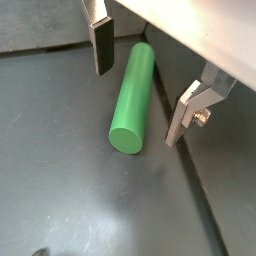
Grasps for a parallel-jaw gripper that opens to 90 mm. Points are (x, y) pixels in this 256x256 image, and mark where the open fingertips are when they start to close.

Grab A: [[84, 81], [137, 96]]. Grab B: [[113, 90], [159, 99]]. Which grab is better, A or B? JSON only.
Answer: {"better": "B", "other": "finger_hits_object"}

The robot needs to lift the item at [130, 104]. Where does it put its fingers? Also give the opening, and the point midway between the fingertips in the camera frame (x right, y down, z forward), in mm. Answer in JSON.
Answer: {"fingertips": [[112, 95], [158, 106]], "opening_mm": 54, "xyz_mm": [12, -25, 181]}

